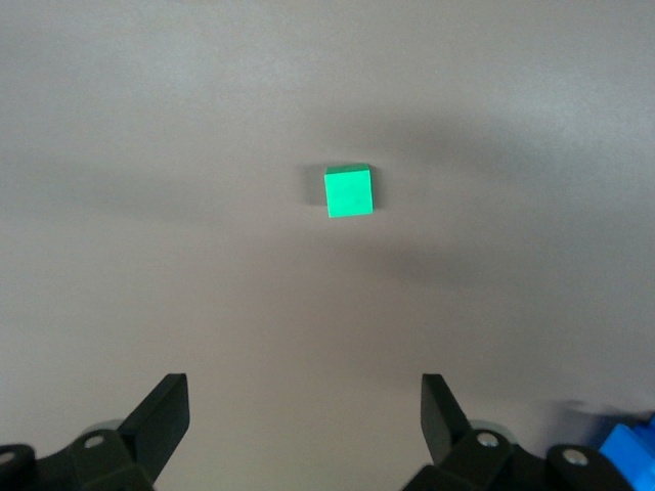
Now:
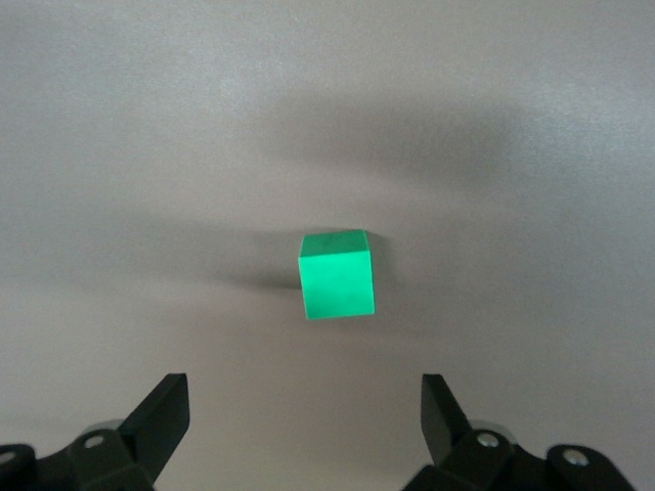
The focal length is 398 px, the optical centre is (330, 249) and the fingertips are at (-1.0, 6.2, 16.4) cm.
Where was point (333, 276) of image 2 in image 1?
[346, 187]
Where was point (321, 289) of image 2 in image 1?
[339, 196]
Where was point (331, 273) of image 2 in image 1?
[345, 184]
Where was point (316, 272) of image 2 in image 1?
[335, 184]
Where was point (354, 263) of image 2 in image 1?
[360, 178]
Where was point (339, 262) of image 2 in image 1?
[350, 177]
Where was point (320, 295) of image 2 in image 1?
[338, 199]
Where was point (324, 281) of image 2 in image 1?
[341, 190]
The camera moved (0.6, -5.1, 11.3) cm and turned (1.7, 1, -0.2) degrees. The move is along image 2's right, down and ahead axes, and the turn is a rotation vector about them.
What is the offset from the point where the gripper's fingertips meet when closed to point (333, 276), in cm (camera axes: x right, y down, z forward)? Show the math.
In image 1: (346, 187)
Lens distortion: small
Corrected for the turn = (346, 187) rotated by (-1.7, -1, 0.2) degrees = (339, 199)
Parallax in y = 199 - 276 = -77 px
Pixels from centre = 199 - 249 = -50 px
Depth = (focal length * move down - pixels from centre * move ahead) / parallax = (398 * (-5.1) - (-50) * 11.3) / (-77) = (-2029.8 - (-565)) / (-77) = -1464.8 / (-77) = 19.0 cm
Right of the camera = (x - centre x) * depth / focal length = (333 - 330) * 19.0 / 398 = 0.1 cm
Down from the camera = (y - centre y) * depth / focal length = (276 - 249) * 19.0 / 398 = 1.3 cm
Offset = (right, down, depth) - fingertips = (0.1, 1.3, 19.0) - (-1.0, 6.2, 16.4) = (1.1, -4.9, 2.6) cm
Would the fingertips close on that exact spot? no
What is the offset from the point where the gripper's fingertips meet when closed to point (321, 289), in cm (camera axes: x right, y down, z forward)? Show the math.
In image 1: (339, 196)
Lens distortion: small
Corrected for the turn = (339, 196) rotated by (-1.7, -1, 0.2) degrees = (332, 208)
Parallax in y = 208 - 289 = -81 px
Pixels from centre = 208 - 249 = -41 px
Depth = (focal length * move down - pixels from centre * move ahead) / parallax = (398 * (-5.1) - (-41) * 11.3) / (-81) = (-2029.8 - (-463.3)) / (-81) = -1566.5 / (-81) = 19.3 cm
Right of the camera = (x - centre x) * depth / focal length = (321 - 330) * 19.3 / 398 = -0.4 cm
Down from the camera = (y - centre y) * depth / focal length = (289 - 249) * 19.3 / 398 = 1.9 cm
Offset = (right, down, depth) - fingertips = (-0.4, 1.9, 19.3) - (-1.0, 6.2, 16.4) = (0.6, -4.3, 2.9) cm
Would the fingertips close on that exact spot? no
